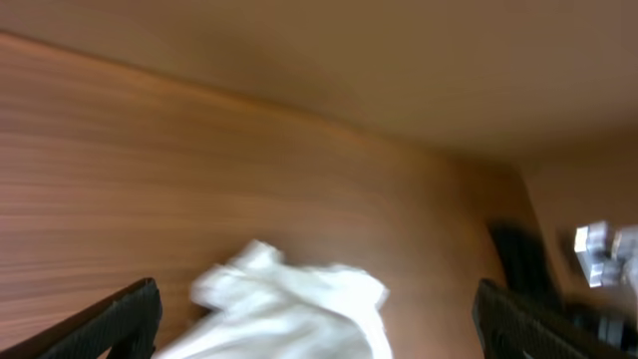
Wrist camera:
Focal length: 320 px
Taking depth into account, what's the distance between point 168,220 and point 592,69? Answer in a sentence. The real-world distance between point 168,220 and point 592,69 is approximately 54.8 cm.
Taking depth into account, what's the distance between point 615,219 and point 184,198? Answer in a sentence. The real-world distance between point 615,219 and point 184,198 is approximately 86.9 cm.
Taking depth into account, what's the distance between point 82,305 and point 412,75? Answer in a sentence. The real-world distance between point 82,305 and point 412,75 is approximately 41.5 cm.
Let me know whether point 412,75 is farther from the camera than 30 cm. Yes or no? Yes.
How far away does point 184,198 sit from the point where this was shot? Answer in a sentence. The estimated depth of point 184,198 from the camera is 34.3 cm.
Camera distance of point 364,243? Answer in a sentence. Looking through the camera, point 364,243 is about 46.2 cm away.
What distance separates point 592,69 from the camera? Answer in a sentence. The camera is separated from point 592,69 by 41.6 cm.
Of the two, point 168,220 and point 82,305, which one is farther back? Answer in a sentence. Measured from the camera, the farther of point 168,220 and point 82,305 is point 168,220.
